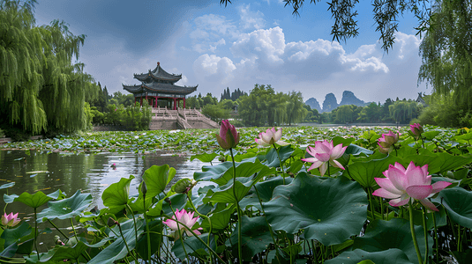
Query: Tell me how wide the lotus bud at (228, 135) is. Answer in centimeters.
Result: About 9.4 centimeters.
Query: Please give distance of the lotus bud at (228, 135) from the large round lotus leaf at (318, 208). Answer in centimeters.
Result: About 48.0 centimeters.
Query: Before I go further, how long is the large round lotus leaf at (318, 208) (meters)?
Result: About 0.418 meters.
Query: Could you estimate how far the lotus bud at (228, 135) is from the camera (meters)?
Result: About 1.235 meters.
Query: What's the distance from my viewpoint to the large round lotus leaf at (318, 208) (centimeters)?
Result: About 120.3 centimeters.
